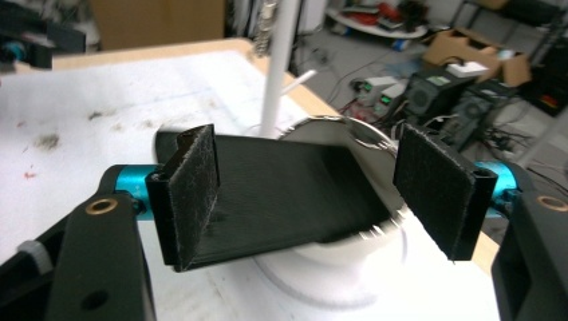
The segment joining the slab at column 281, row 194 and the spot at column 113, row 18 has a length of 72.7 inches.
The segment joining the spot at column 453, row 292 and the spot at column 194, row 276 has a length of 9.8 inches.
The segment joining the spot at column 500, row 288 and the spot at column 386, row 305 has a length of 9.0 inches.
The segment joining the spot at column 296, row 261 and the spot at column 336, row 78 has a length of 78.2 inches.
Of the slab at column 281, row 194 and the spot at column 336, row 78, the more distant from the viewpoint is the spot at column 336, row 78.
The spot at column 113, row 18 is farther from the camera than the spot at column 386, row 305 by 52.1 inches.
